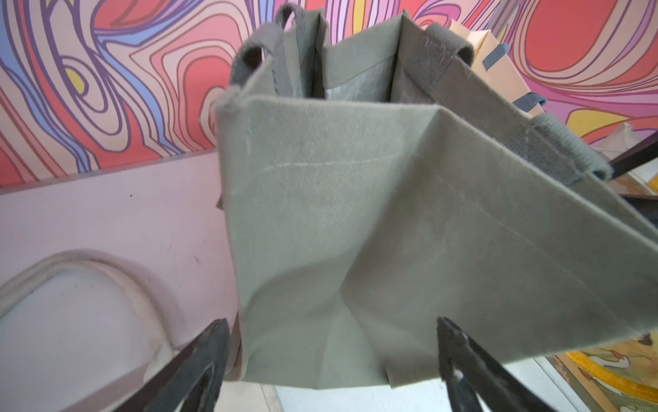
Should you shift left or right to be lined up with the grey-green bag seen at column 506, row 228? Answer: Right.
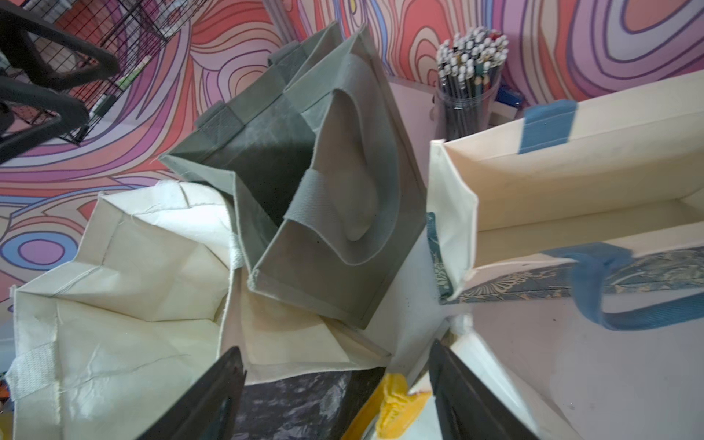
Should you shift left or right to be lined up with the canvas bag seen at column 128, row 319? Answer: Left.
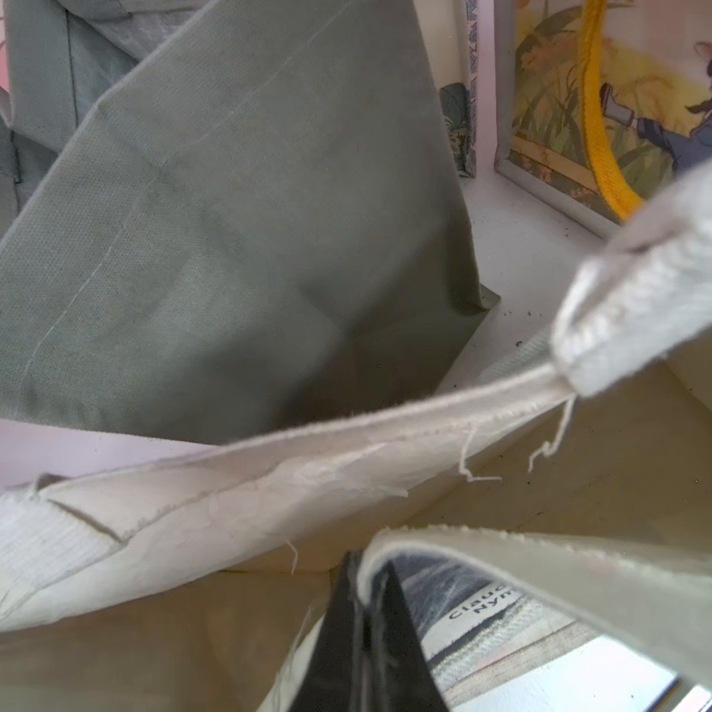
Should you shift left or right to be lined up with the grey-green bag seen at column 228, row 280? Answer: Left.
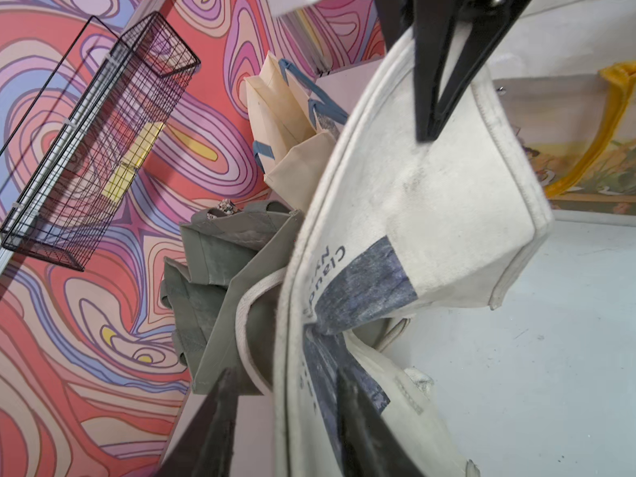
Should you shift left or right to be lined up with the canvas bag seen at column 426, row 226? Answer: Right.
